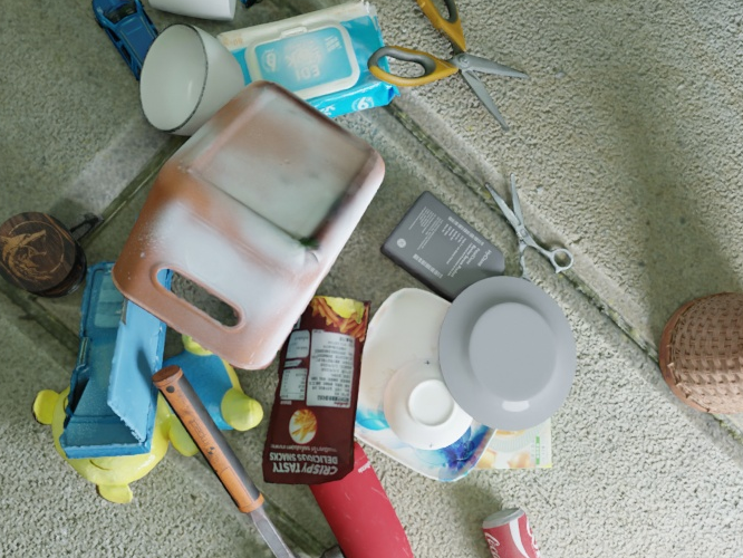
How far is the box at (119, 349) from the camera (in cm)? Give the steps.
Opposite edges: (113, 262), (81, 458)
Real size ≈ 20.1 cm
Apparent size = √((113 − 81)² + (458 − 262)²) = 199 px
Focal length ≈ 1020 px
Distance from the camera = focal length × real size / apparent size = 1020 × 20.1 / 199 = 103.0 cm
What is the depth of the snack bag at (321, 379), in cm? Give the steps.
Opposite edges: (326, 296), (307, 485)
Real size ≈ 20.8 cm
Apparent size = √((326 − 307)² + (485 − 296)²) = 190 px
Distance from the camera = focal length × real size / apparent size = 1020 × 20.8 / 190 = 111.7 cm
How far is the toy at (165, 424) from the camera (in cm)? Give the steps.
Opposite edges: (63, 459), (225, 361)
Real size ≈ 20.5 cm
Apparent size = √((225 − 63)² + (459 − 361)²) = 189 px
Distance from the camera = focal length × real size / apparent size = 1020 × 20.5 / 189 = 110.6 cm
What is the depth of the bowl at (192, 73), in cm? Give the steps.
Opposite edges: (144, 114), (221, 43)
Real size ≈ 11.2 cm
Apparent size = √((221 − 144)² + (114 − 43)²) = 105 px
Distance from the camera = focal length × real size / apparent size = 1020 × 11.2 / 105 = 108.8 cm
